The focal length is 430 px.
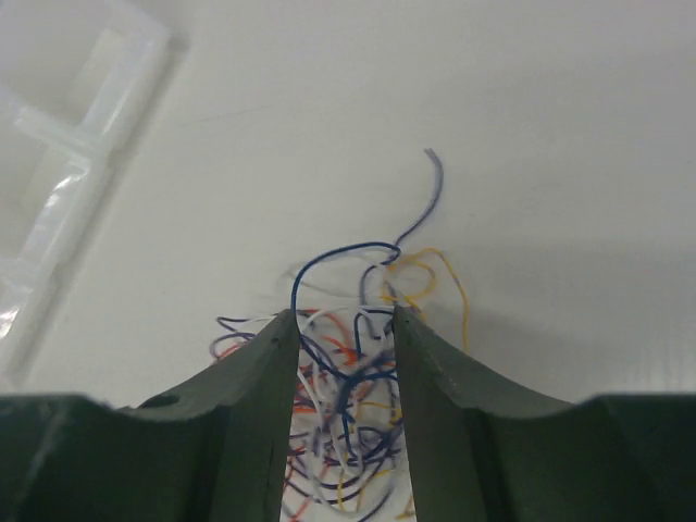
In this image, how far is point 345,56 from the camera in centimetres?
30.5

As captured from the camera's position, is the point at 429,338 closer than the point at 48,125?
Yes

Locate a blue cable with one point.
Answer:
(326, 256)

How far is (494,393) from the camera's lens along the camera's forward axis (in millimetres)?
77

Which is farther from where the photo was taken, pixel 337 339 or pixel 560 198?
pixel 337 339

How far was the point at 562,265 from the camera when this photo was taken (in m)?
0.202

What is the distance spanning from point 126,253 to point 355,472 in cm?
26.6

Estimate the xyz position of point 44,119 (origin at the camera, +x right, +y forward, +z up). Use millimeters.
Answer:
(-243, 349, 121)

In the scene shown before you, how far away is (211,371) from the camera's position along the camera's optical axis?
0.094 metres

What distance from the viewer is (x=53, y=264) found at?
15.18 inches

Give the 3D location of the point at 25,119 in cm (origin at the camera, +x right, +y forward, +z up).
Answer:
(-25.6, 34.7, 12.1)

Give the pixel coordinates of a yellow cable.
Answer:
(444, 259)

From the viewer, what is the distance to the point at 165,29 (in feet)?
1.172

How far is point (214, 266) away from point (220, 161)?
84 mm

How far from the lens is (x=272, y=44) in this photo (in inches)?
13.52

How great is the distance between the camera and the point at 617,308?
0.191 metres

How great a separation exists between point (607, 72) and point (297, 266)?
0.201m

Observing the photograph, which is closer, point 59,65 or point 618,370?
point 618,370

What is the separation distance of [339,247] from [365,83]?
0.117 meters
